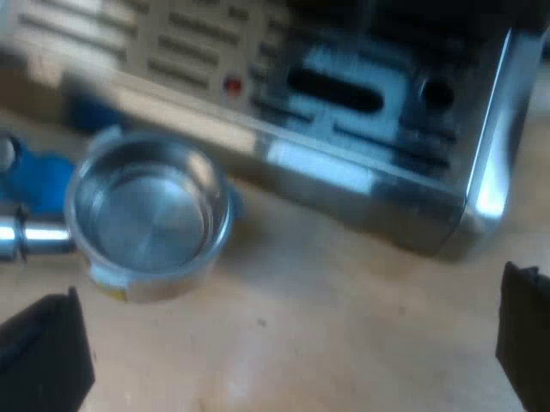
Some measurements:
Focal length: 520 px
<question>What's the distance from my viewpoint to the surface at (510, 64)? Reply in plain English.</question>
<answer>It's about 12.0 inches away.</answer>
<question>What's the as-the-crow-flies distance from the machine near (369, 129) to the surface at (378, 381)? Reply in plain English. Don't guess: give 'NOT_FOUND' if it isn't shown.</question>
<answer>Looks like 5.8 inches.</answer>
<question>What is the distance between the camera and the surface at (526, 47)? Reply in plain English.</question>
<answer>Its depth is about 12.1 inches.</answer>
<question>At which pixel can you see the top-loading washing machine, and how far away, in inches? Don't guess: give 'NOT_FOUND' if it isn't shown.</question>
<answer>NOT_FOUND</answer>
